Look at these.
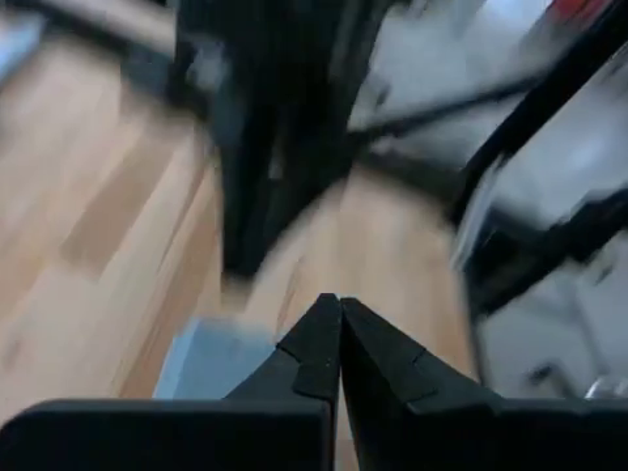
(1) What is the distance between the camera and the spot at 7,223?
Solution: 14.2 in.
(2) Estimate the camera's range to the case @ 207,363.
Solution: 12.1 in.
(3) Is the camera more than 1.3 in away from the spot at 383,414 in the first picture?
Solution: Yes.
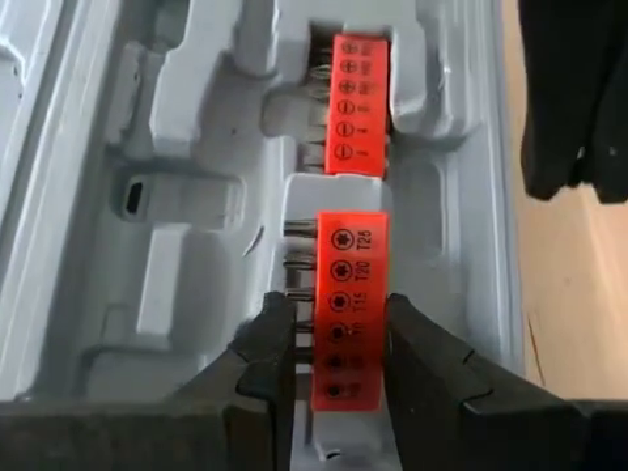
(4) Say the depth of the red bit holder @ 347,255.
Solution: 3.7 in.
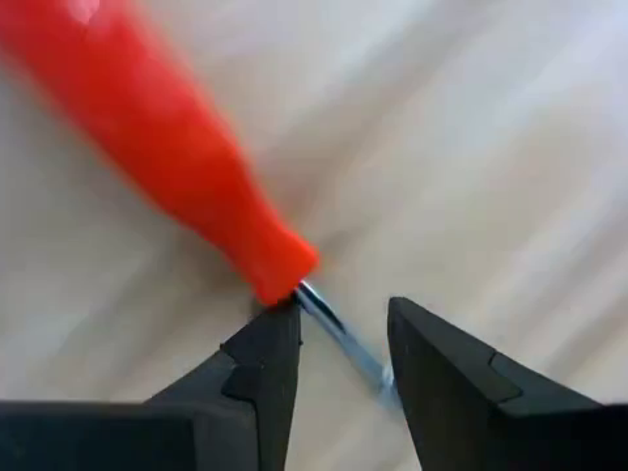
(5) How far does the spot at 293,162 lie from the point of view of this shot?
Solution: 3.7 in.
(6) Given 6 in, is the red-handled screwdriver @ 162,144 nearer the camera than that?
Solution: Yes.
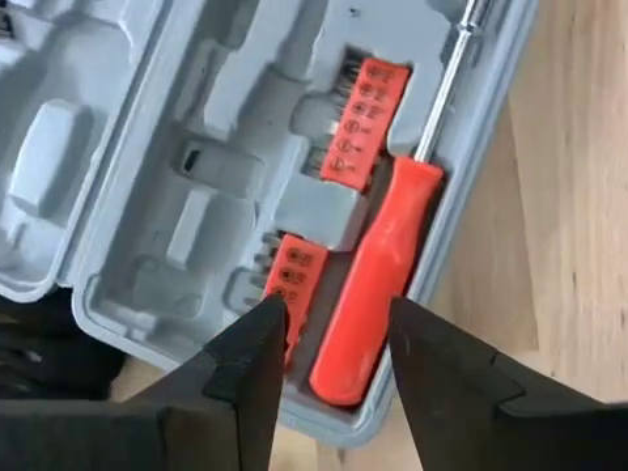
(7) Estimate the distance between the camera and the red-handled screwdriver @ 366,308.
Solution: 5.7 in.
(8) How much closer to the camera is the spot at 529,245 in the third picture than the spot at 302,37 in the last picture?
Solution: 1.3 in.
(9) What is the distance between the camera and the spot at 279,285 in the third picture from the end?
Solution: 4.0 in.
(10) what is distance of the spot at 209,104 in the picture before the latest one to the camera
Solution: 3.2 in.
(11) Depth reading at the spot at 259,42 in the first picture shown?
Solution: 6.2 in.
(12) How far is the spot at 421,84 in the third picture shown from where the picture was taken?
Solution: 4.0 in.
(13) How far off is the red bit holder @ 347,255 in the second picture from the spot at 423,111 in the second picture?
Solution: 2.3 in.
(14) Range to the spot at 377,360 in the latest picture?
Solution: 5.8 in.
